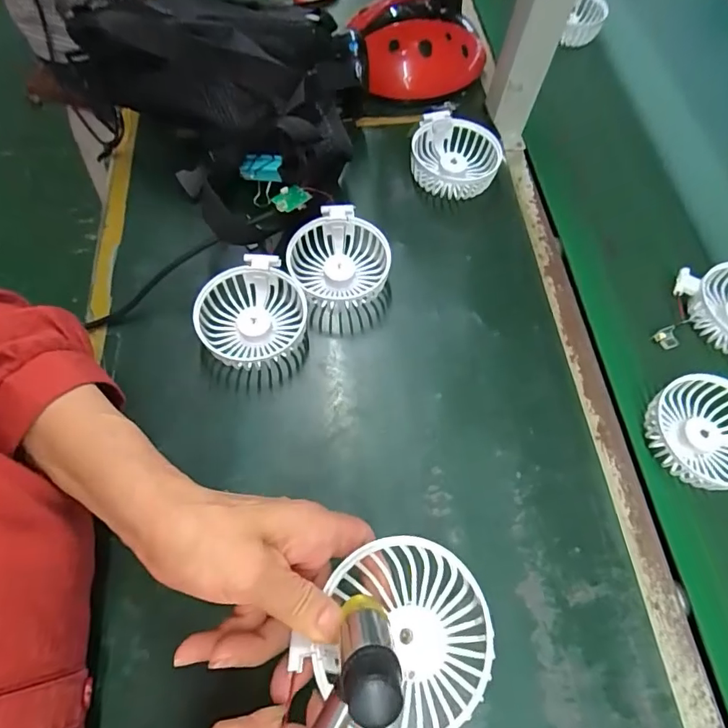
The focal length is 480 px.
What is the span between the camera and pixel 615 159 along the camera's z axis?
784mm

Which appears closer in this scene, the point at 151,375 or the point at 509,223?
the point at 151,375

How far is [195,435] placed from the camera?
377 mm

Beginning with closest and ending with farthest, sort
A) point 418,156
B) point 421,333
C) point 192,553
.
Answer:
point 192,553
point 421,333
point 418,156

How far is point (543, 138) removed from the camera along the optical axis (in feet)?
2.69

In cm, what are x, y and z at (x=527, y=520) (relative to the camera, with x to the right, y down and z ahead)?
(12.1, 11.5, 35.1)

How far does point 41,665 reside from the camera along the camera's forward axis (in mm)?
238

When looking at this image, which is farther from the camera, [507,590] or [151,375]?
[151,375]

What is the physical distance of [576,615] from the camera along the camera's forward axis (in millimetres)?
321

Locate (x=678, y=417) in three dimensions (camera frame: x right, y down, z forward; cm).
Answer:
(25.7, 4.4, 38.8)

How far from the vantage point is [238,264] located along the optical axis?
0.41 metres

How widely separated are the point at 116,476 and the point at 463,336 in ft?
0.95

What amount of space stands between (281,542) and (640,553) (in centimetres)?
27.0

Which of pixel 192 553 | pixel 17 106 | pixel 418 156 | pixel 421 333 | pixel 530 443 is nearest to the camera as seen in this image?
pixel 192 553

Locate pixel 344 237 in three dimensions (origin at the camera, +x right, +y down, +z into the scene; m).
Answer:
(-0.018, -0.117, 0.442)

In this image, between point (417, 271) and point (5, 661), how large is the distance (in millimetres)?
393

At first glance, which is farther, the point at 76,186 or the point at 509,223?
the point at 76,186

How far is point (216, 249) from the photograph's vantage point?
1.340 ft

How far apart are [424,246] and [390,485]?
23.7 cm

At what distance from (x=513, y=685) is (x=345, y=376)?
245mm

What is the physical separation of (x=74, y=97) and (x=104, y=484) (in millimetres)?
908

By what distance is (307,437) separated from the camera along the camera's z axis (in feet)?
1.24

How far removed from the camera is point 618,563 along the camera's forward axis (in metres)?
0.34
